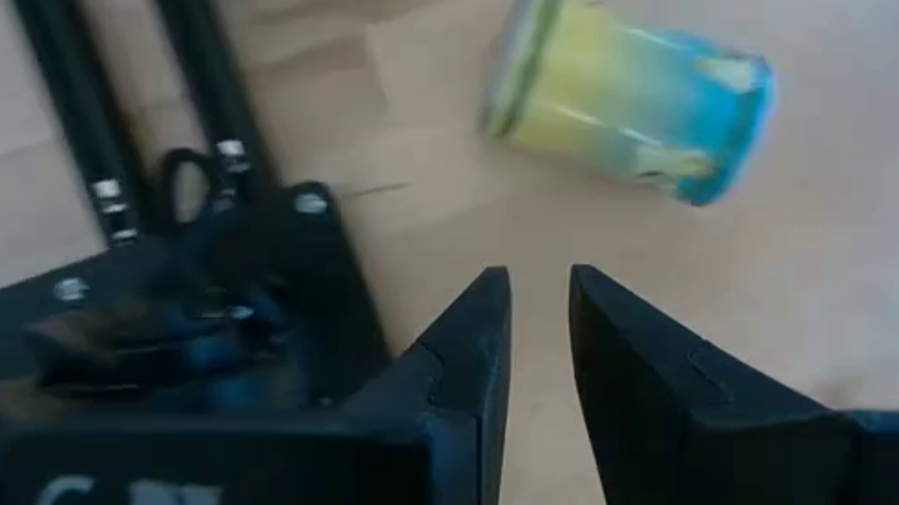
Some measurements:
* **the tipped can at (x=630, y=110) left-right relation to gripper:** Right.
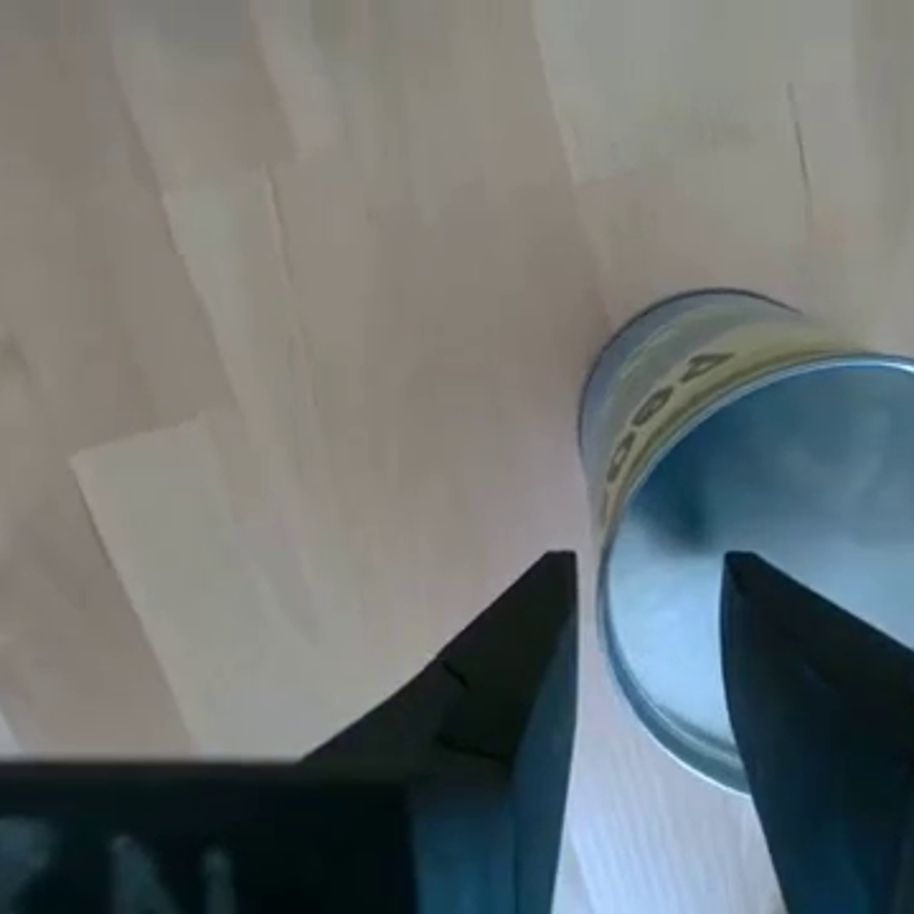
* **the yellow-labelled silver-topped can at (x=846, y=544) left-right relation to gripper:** Right.
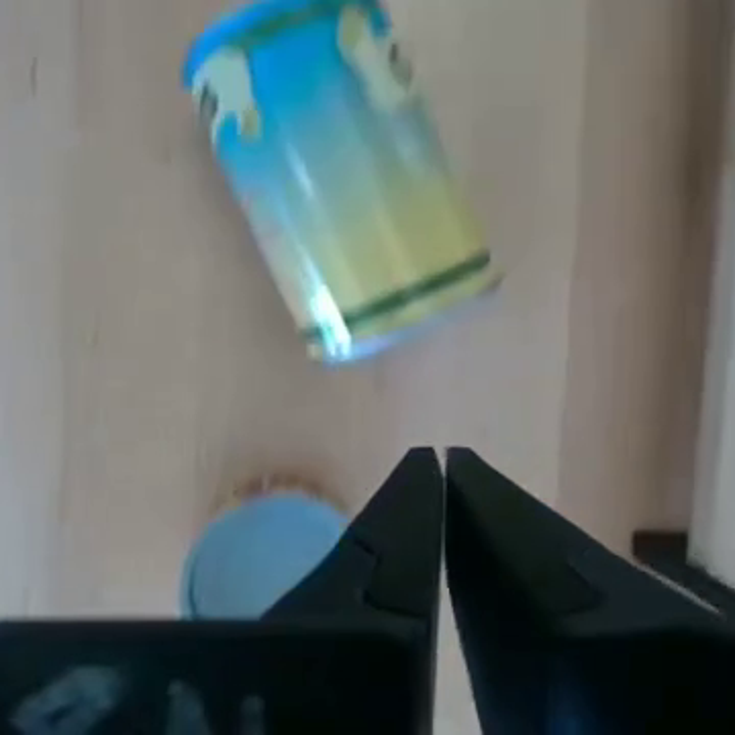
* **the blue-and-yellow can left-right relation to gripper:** Left.
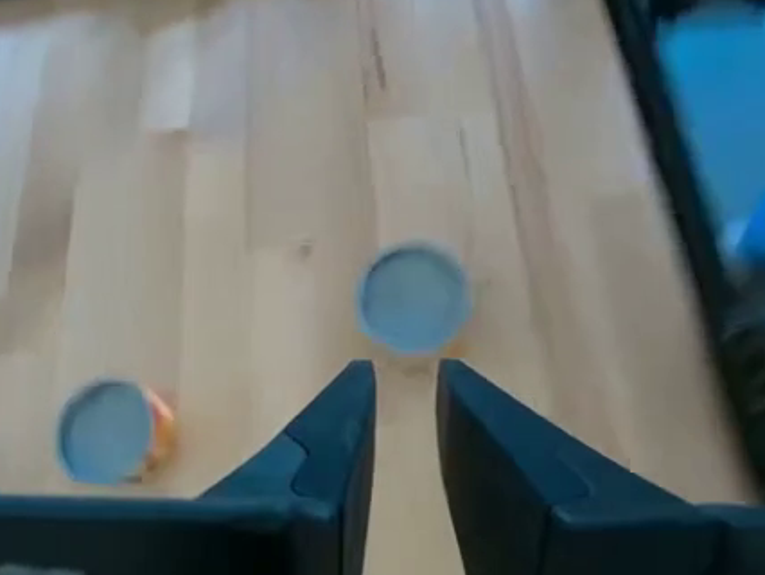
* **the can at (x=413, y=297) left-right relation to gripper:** Right.
